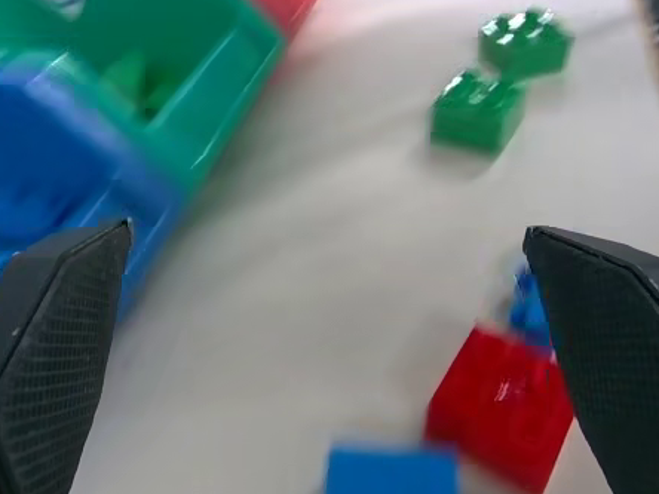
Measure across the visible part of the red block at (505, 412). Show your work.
True span ~ 3.3 cm
Opposite edges: (478, 461), (538, 354)
Span in pixels = sqrt((538 - 478)**2 + (461 - 354)**2) = 123 px
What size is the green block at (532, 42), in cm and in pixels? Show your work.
True span ~ 4.5 cm
Opposite edges: (480, 52), (572, 36)
Span in pixels = sqrt((572 - 480)**2 + (52 - 36)**2) = 93 px
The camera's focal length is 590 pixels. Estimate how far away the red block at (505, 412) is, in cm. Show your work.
Distance = focal length * true span / span in pixels = 590 * 3.3 / 123 = 15.8 cm
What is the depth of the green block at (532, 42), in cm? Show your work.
Distance = focal length * true span / span in pixels = 590 * 4.5 / 93 = 28.5 cm
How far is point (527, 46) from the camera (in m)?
0.296
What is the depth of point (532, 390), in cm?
15.3
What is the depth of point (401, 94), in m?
0.303
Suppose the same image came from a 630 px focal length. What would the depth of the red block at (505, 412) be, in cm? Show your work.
Distance = focal length * true span / span in pixels = 630 * 3.3 / 123 = 16.9 cm
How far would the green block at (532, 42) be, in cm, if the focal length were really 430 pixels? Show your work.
Distance = focal length * true span / span in pixels = 430 * 4.5 / 93 = 20.8 cm
